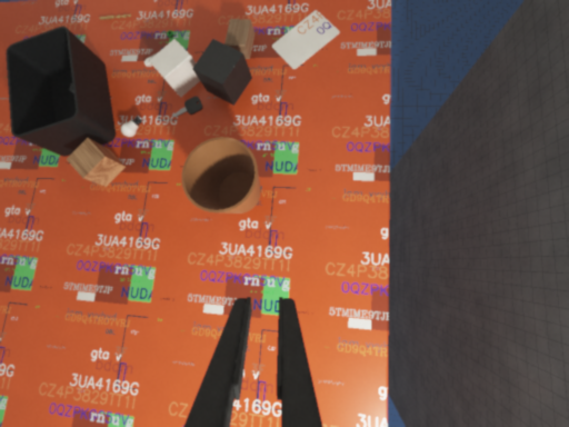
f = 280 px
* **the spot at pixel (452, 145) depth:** 0.654 m.
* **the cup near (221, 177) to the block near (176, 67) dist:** 0.158 m.
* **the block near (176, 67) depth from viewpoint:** 0.371 m.
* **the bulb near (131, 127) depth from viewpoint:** 0.400 m.
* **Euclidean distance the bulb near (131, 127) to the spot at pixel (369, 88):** 0.339 m.
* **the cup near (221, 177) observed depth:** 0.373 m.
